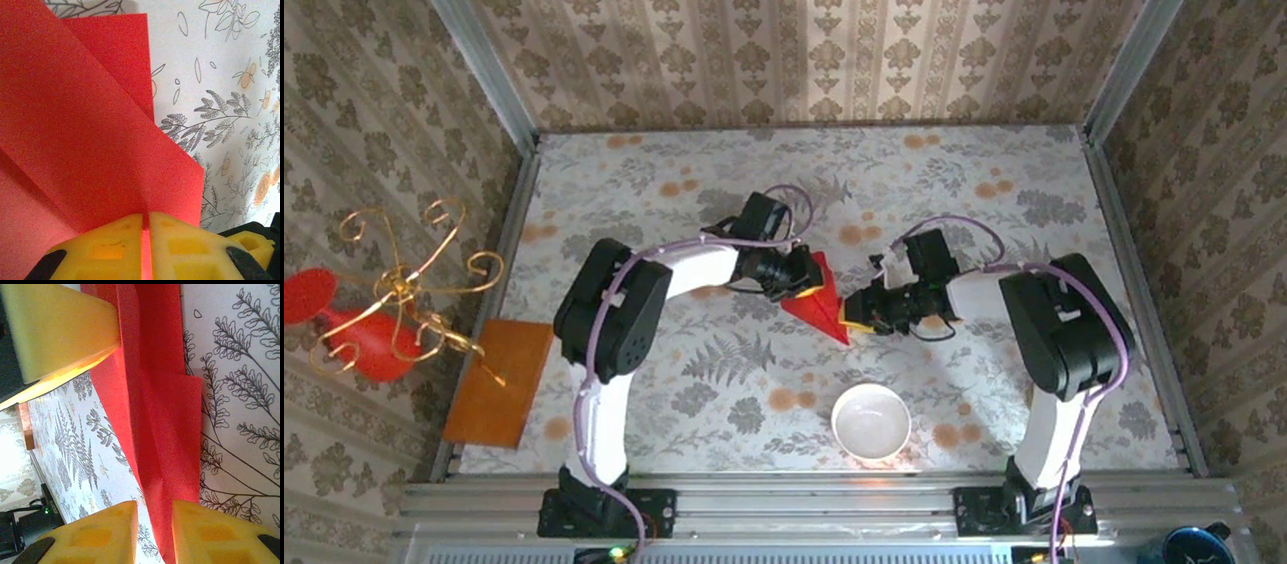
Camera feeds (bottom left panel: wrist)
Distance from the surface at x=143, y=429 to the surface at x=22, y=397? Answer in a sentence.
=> The vector from the surface at x=22, y=397 to the surface at x=143, y=429 has a length of 2 inches.
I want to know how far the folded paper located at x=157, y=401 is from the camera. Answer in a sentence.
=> The depth of the folded paper located at x=157, y=401 is 4 inches.
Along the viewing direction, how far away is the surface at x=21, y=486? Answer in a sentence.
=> From the viewpoint of this photo, the surface at x=21, y=486 is 30 inches away.
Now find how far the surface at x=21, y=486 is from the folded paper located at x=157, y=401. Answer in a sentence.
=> The segment joining the folded paper located at x=157, y=401 and the surface at x=21, y=486 has a length of 31 inches.
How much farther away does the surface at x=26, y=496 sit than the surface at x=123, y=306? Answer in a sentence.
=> The distance from the camera to the surface at x=26, y=496 exceeds that to the surface at x=123, y=306 by 27 inches.
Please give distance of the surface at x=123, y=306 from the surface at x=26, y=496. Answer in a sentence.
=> The distance from the surface at x=123, y=306 to the surface at x=26, y=496 is 33 inches.
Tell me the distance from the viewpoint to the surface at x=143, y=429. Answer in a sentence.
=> The camera sees the surface at x=143, y=429 at a depth of 4 inches.
